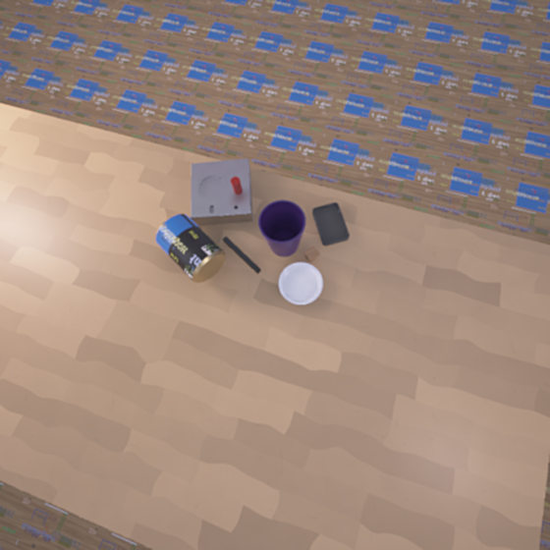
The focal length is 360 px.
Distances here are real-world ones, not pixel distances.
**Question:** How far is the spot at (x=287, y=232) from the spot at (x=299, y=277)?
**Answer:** About 91 mm

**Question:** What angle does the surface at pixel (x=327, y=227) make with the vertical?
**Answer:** About 90 deg

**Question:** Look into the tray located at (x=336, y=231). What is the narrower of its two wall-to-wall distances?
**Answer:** About 47 mm

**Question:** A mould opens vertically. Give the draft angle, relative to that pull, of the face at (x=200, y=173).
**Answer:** About 89 deg

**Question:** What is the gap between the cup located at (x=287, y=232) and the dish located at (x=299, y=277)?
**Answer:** About 19 mm

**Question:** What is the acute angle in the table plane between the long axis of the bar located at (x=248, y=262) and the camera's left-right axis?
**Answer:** About 45 deg

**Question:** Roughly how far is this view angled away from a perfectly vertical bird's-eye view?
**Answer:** About 18 deg

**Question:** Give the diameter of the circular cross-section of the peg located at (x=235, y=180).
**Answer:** About 17 mm

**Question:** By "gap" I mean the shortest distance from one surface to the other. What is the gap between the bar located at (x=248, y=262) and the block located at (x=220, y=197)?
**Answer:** About 32 mm

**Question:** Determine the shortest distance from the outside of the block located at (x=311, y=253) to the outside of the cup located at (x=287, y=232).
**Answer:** About 14 mm

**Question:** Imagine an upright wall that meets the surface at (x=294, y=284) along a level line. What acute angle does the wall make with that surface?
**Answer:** About 90 deg

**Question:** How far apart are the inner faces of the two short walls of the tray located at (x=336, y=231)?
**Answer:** About 72 mm

